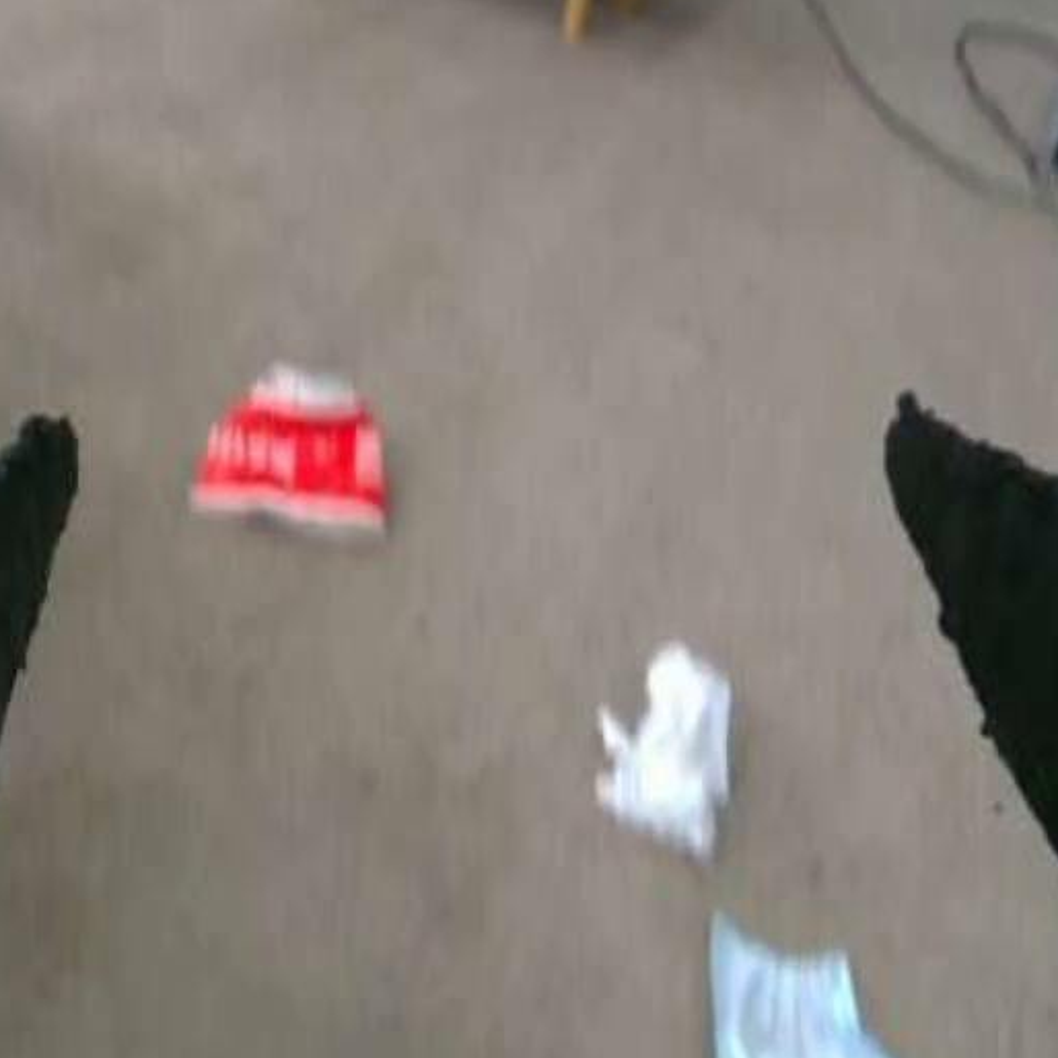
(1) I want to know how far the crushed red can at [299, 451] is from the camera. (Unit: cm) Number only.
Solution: 86.2
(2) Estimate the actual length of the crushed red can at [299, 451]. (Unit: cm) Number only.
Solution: 14.9
